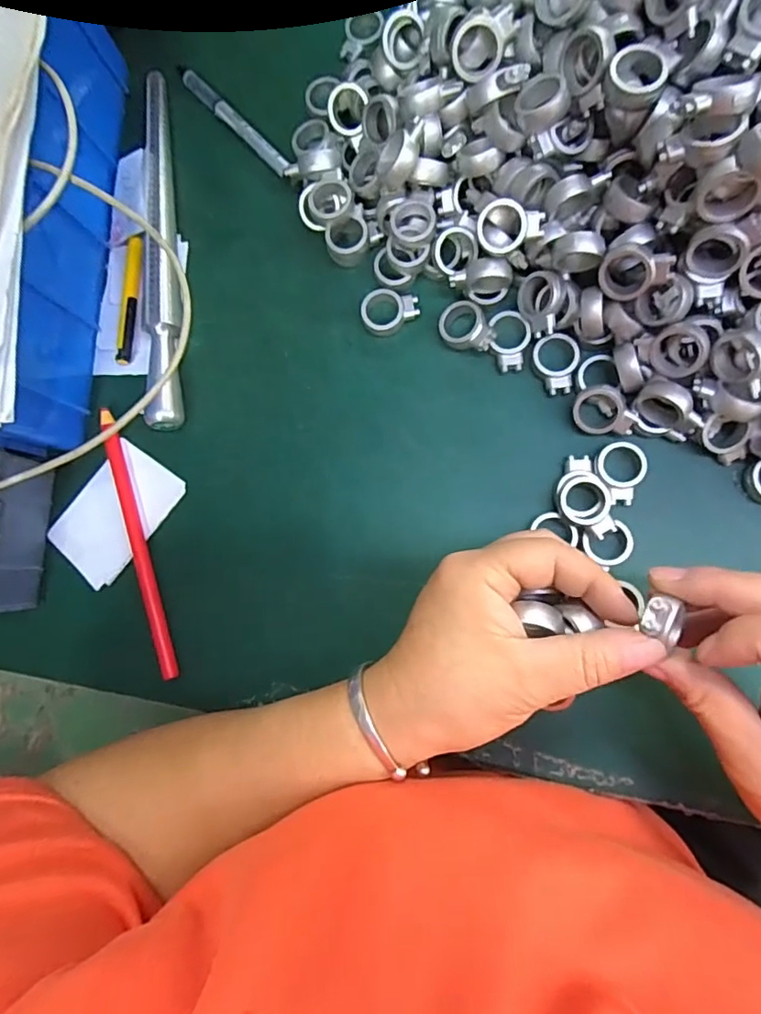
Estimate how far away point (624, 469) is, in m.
0.292
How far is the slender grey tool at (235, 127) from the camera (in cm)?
35.1
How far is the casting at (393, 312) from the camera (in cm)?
32.5
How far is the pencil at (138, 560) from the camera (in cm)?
33.0
